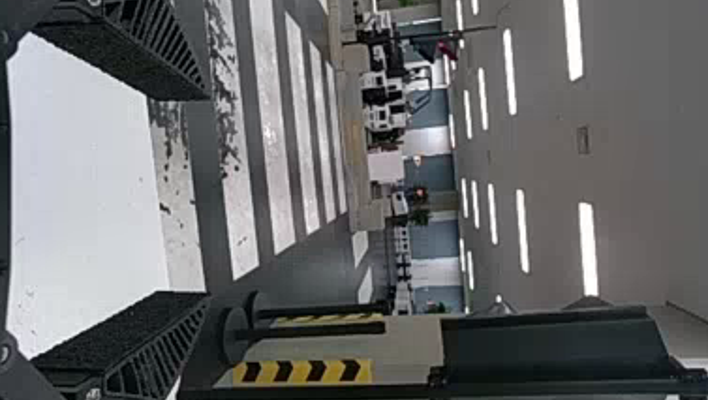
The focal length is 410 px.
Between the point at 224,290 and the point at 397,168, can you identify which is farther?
the point at 397,168

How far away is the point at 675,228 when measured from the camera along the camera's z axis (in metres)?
2.532

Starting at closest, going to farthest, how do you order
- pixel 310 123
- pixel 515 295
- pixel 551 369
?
pixel 551 369
pixel 310 123
pixel 515 295

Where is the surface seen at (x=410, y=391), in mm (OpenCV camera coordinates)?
(190, 649, 1388)

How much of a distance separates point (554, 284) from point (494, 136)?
136.91 inches

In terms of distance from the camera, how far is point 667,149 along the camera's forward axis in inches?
99.41

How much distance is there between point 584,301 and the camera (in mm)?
1619

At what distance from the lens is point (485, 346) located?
4.753 feet

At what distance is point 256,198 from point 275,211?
0.380m

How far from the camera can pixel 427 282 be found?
14889mm

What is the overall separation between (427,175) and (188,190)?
43.186 ft

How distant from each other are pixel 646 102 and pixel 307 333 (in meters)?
2.639

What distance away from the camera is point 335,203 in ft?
18.348

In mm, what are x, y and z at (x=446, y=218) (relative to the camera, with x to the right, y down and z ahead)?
(3328, 673, 14819)

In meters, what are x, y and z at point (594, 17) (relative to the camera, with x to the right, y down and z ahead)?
(1.973, -1.499, 3.306)

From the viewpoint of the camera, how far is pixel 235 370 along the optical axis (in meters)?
2.315

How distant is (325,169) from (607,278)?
3197mm

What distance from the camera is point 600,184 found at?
11.433 feet

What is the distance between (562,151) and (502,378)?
139.78 inches

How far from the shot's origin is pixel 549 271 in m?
5.106

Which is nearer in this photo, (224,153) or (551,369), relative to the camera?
(551,369)

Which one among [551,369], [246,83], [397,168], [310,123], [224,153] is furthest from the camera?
[397,168]

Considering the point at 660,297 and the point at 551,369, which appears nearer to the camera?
the point at 551,369
